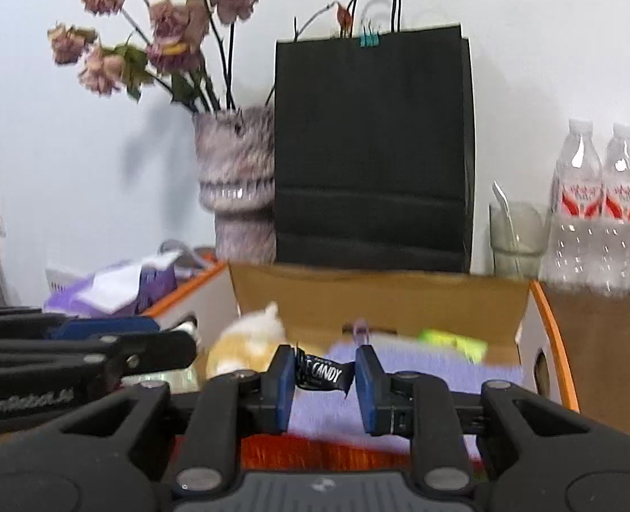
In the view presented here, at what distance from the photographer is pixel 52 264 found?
3.843 feet

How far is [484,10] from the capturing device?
464 mm

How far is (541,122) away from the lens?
0.484 m

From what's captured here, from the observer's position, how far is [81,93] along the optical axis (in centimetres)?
86.9

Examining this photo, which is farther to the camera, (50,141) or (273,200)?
(50,141)

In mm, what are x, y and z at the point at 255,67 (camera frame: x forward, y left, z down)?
(645, 100, -312)

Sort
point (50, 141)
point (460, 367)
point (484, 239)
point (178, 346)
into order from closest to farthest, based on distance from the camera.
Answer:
point (178, 346) → point (460, 367) → point (484, 239) → point (50, 141)

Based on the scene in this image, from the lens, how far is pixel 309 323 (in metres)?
0.459

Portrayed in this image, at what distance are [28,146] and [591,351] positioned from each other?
1433 mm

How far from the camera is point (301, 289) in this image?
0.448 metres

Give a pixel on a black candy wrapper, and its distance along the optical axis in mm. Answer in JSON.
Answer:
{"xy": [324, 372], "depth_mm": 136}

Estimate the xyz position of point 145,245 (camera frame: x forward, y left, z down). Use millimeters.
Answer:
(907, 386, -24)

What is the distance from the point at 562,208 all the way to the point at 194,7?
524mm

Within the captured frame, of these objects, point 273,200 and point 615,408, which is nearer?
point 615,408

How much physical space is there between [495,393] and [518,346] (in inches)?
13.32

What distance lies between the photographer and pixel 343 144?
51.2 cm

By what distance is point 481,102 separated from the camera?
51.3cm

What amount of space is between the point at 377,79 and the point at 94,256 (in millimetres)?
894
